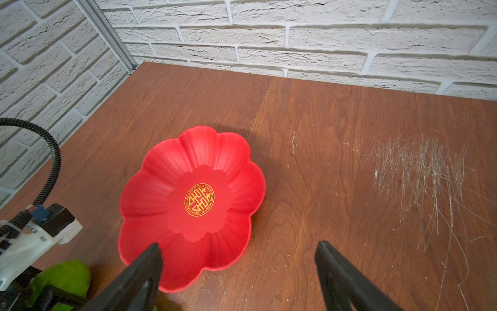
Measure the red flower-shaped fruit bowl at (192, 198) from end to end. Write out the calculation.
True size ≈ 24.7 cm
Edges: (118, 242), (261, 170)
Size in pixels = √((261 - 118)² + (242 - 170)²) = 160 px
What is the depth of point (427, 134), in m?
0.310
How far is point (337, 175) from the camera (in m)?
0.307
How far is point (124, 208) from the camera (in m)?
0.304
